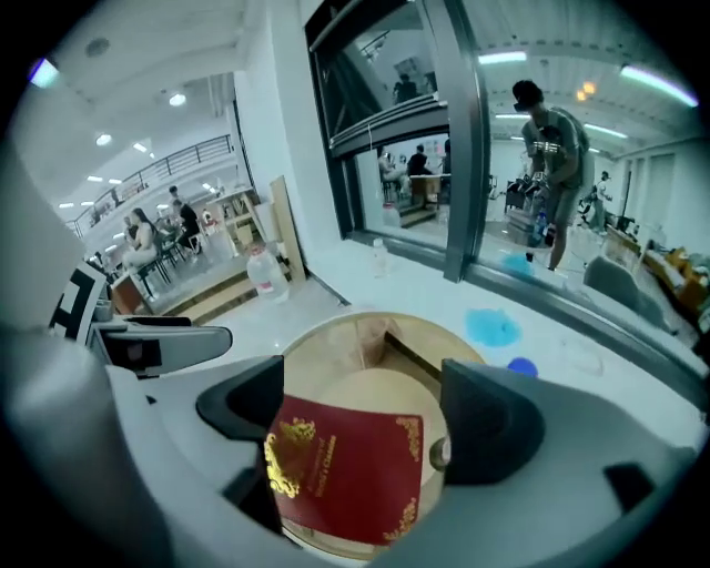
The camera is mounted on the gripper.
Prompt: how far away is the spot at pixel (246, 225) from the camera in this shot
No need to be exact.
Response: Maybe 2.15 m.

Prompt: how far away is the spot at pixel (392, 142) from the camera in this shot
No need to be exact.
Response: Maybe 0.66 m.

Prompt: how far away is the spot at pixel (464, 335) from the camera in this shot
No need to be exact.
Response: Maybe 0.46 m.

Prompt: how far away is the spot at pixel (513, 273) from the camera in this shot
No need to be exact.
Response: Maybe 0.59 m.

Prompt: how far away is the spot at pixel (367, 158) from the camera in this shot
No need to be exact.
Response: Maybe 1.11 m.

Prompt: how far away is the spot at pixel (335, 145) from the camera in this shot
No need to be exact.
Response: Maybe 0.93 m.

